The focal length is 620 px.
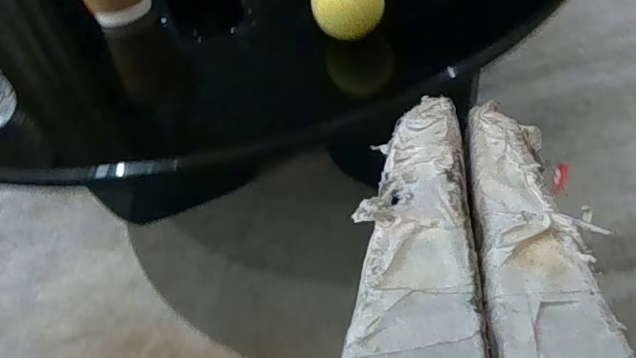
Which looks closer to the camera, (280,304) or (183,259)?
(280,304)

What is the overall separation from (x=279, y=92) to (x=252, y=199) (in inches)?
21.49

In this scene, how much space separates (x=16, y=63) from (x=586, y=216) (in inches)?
29.18

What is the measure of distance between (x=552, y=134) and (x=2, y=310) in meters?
0.91

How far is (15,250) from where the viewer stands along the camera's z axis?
1.10 metres

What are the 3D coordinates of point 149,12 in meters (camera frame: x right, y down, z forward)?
(-0.174, -0.176, 0.675)

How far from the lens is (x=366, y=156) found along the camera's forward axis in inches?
37.84

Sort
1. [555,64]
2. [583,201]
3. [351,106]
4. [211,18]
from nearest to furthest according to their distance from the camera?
[351,106] → [211,18] → [583,201] → [555,64]

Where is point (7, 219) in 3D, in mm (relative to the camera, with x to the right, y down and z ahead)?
(-532, 69, 1155)

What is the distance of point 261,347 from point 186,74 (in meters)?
0.43

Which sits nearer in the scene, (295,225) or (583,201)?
(583,201)

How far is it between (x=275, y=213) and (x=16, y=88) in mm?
481

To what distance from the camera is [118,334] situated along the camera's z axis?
929 mm

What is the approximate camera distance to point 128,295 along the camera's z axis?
97.6 centimetres

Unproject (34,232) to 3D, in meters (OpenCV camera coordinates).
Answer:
(-0.472, 0.089, 1.117)

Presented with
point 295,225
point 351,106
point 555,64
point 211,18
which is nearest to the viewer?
point 351,106

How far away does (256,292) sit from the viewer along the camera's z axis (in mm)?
921

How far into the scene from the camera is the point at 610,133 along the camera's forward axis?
98.0 centimetres

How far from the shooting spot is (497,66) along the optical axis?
3.820ft

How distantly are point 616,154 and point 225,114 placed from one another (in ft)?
2.30

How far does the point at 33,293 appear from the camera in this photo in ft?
3.36

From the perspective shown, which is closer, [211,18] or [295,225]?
[211,18]

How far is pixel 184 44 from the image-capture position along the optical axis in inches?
24.19
